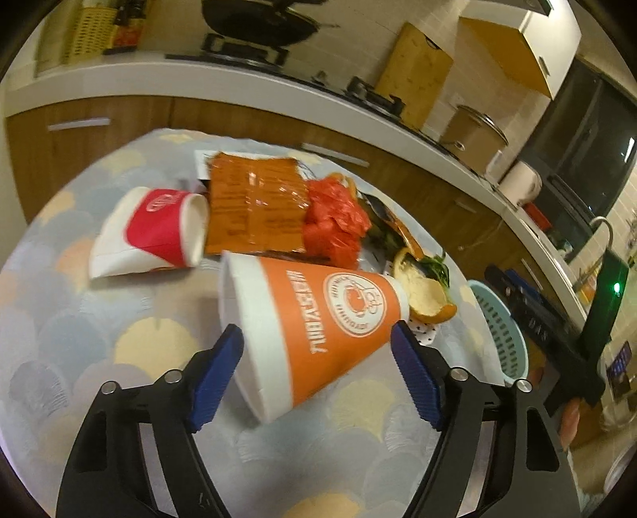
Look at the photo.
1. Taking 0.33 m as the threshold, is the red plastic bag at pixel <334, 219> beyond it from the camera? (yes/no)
No.
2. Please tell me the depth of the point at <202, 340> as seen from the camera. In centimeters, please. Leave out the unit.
13.8
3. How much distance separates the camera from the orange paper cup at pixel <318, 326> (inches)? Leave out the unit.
4.8
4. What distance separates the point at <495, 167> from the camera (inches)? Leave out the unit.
42.7
